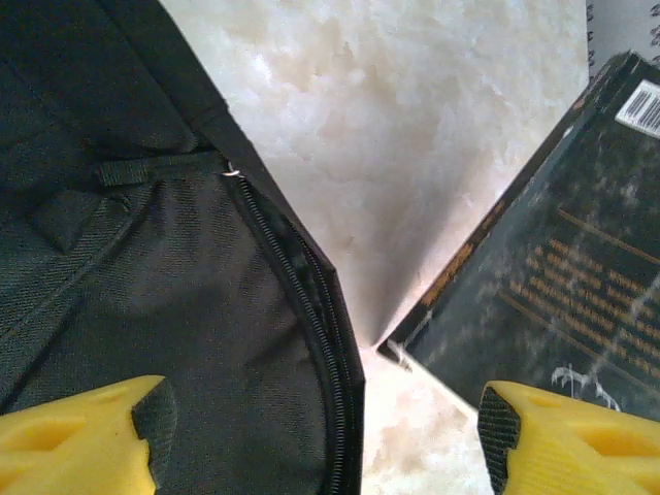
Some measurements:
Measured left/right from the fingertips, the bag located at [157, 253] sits 7.2 cm to the left.
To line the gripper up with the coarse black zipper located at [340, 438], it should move 0.7 cm to the right and 9.4 cm down.
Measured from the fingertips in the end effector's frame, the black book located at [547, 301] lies 10.4 cm to the right, 3.3 cm down and 9.2 cm forward.
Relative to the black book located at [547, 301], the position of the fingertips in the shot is lower.
